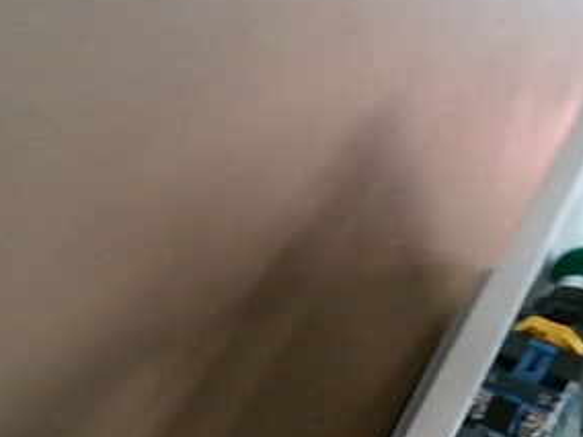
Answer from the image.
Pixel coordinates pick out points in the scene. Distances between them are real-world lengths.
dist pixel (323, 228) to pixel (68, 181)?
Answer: Roughly 11.2 centimetres
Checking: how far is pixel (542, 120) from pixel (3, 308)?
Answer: Roughly 33.6 centimetres
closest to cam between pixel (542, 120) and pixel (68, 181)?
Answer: Pixel (68, 181)
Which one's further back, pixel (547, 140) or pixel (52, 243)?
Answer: Pixel (547, 140)
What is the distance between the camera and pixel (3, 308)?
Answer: Roughly 19.0 centimetres
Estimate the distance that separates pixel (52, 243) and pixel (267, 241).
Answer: Roughly 8.3 centimetres
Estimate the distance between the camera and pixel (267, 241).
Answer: Roughly 26.4 centimetres
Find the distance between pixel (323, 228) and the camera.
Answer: Roughly 28.8 centimetres
